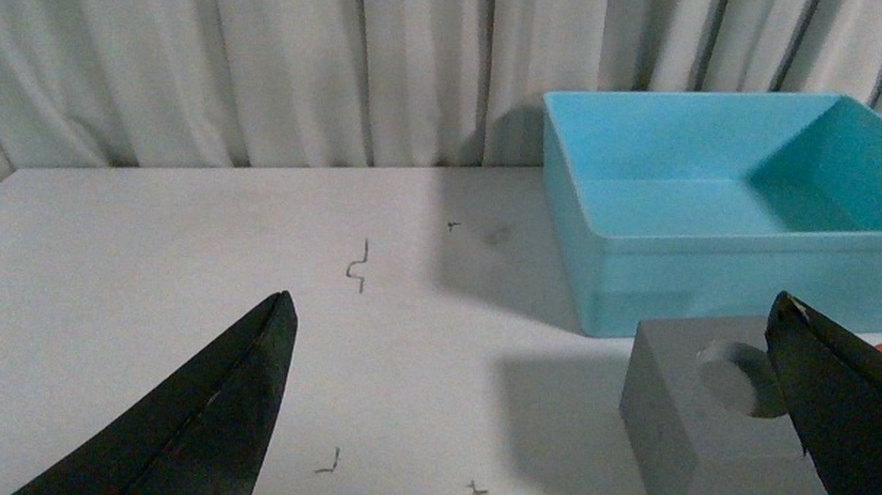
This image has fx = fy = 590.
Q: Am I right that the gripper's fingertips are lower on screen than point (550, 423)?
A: No.
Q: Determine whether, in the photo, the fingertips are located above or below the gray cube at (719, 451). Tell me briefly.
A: In the photo, the fingertips are above the gray cube at (719, 451).
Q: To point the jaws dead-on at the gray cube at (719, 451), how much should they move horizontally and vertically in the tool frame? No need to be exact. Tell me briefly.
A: Go 11 centimetres to the right and 17 centimetres down.
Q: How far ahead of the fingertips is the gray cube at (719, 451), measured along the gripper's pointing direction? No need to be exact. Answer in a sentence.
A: The fingertips would draw even with the gray cube at (719, 451) after a forward move of 9 centimetres.
